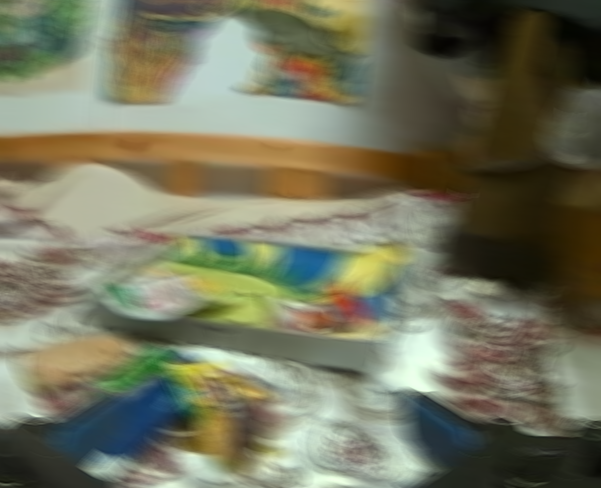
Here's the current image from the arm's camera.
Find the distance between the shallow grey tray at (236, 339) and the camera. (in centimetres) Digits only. 42.0
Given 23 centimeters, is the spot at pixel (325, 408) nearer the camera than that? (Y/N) N
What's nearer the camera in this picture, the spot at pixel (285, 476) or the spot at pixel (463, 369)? spot at pixel (285, 476)
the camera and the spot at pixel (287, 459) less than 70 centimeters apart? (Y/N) Y
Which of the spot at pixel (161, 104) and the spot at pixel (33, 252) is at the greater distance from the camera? spot at pixel (161, 104)
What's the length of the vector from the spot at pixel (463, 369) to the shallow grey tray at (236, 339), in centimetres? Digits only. 23.5
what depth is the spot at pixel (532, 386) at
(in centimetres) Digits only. 35.3
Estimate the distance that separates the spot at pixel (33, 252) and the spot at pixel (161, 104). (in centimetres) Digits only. 42.8
